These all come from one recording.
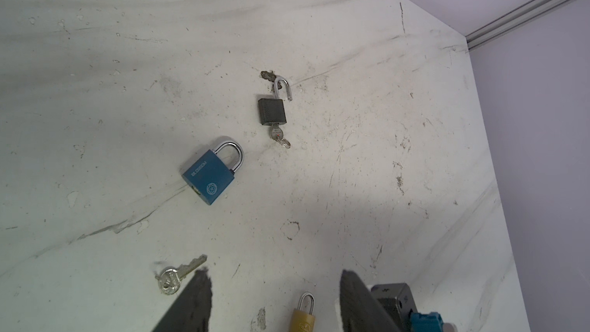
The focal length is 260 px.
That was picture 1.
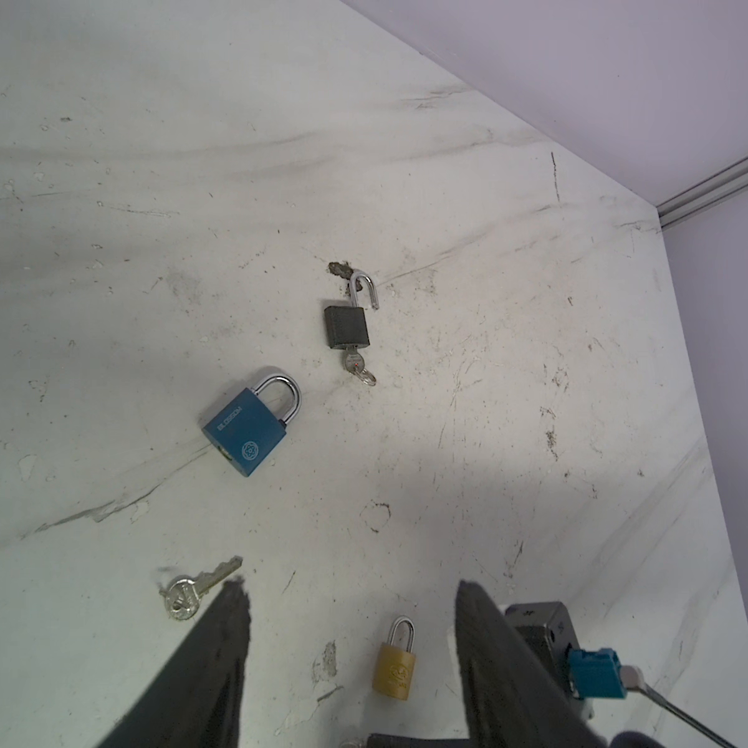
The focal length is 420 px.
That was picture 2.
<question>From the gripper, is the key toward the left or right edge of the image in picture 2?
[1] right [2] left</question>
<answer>2</answer>
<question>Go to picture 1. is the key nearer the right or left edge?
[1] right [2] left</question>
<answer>2</answer>
